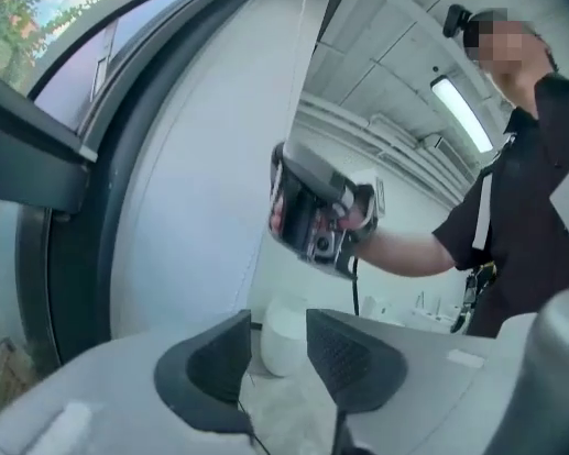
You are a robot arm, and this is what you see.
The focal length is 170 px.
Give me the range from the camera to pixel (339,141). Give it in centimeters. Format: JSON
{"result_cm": 190.4}
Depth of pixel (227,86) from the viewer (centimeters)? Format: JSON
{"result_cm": 23.3}
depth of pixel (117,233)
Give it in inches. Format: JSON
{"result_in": 7.2}
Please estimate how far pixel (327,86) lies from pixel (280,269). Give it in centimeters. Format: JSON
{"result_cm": 205.1}
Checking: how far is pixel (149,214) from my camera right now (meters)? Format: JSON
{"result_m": 0.204}
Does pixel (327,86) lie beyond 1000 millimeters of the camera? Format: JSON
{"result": true}
